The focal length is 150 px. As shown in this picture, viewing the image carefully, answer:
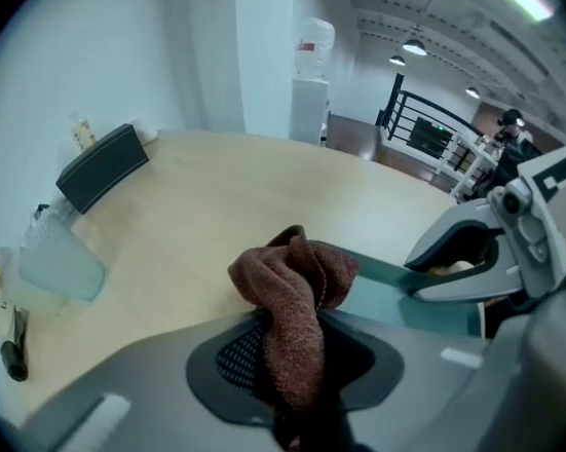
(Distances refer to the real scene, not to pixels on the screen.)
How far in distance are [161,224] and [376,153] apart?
3074 mm

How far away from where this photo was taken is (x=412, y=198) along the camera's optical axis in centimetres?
21.3

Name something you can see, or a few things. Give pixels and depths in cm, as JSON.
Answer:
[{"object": "tray", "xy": [416, 308], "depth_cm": 11.0}, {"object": "cloth", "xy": [295, 283], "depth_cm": 9.3}]

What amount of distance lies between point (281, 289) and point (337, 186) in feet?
0.61

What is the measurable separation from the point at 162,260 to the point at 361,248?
223mm

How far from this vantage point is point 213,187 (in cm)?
22.4

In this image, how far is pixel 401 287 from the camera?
4.94 inches

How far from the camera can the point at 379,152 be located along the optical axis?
7.778 ft

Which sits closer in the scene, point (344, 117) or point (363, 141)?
point (363, 141)

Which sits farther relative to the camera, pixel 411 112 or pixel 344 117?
pixel 344 117

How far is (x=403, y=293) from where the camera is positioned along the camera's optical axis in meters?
0.12

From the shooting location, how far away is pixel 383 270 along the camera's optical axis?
0.13 m

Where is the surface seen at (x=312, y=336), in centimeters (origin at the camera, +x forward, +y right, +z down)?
(7.3, 1.6, 6.1)

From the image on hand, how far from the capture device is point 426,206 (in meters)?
0.20

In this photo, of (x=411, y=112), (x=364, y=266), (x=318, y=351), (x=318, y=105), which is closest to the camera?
(x=318, y=351)

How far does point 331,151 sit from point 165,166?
34.6cm

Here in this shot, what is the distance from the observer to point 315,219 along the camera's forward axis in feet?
0.60

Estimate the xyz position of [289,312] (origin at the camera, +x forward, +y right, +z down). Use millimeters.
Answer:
(80, 3, 49)
